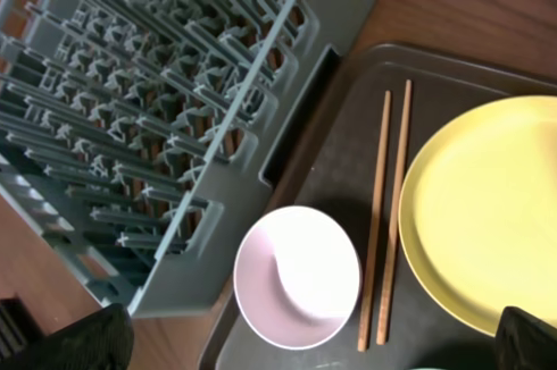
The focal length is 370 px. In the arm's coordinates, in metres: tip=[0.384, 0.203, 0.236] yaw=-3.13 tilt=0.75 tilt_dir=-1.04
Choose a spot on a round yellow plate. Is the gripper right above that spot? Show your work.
Round yellow plate: pixel (538, 210)
Spot straight below the gripper: (430, 298)
Error right in the image ~ 0.085 m
Error up in the image ~ 0.068 m
Image right, in the arm's axes = (cos(yaw), sin(yaw)) = (cos(-3.13), sin(-3.13)) = (-1.000, -0.012)
Image up, in the arm's axes = (-sin(yaw), cos(yaw)) = (0.012, -1.000)
Move = error right * image right + error up * image up = 0.085 * (-1.000, -0.012) + 0.068 * (0.012, -1.000) = (-0.084, -0.069) m
New position = tip + move = (0.384, 0.203) + (-0.084, -0.069) = (0.300, 0.134) m
Length of the move = sqrt((-0.084)**2 + (-0.069)**2) = 0.109 m
Lined up (within 0.02 m)? 0.109 >= 0.02, so no
